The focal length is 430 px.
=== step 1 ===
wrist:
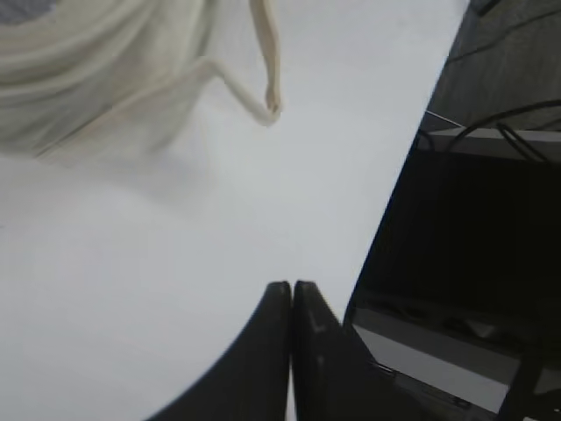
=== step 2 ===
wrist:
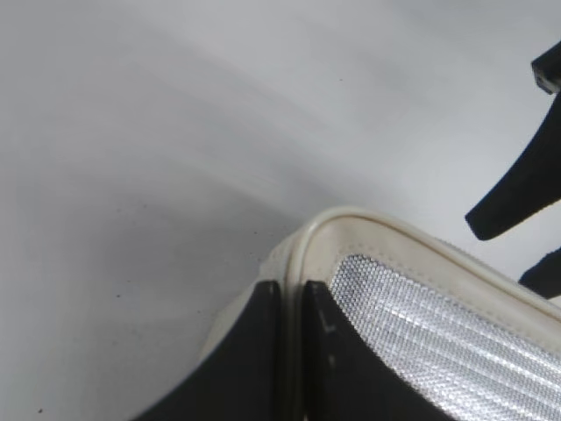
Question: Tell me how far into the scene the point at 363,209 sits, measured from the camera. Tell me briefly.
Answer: Estimated at 14.9 cm.

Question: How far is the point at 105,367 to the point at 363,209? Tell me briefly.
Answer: 16.0 cm or so.

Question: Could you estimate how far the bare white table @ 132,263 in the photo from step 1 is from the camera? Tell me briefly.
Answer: It's 24.4 cm away.

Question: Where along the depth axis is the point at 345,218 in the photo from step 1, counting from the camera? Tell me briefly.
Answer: Looks like 26.0 cm.

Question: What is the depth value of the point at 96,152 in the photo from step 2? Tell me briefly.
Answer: Approximately 25.3 cm.

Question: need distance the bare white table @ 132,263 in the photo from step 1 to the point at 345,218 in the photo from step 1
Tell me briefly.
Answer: They're about 12.7 cm apart.

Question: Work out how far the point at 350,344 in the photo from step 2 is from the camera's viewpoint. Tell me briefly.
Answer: Its depth is about 8.5 cm.

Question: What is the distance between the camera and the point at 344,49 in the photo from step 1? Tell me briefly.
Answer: It's 26.7 cm away.

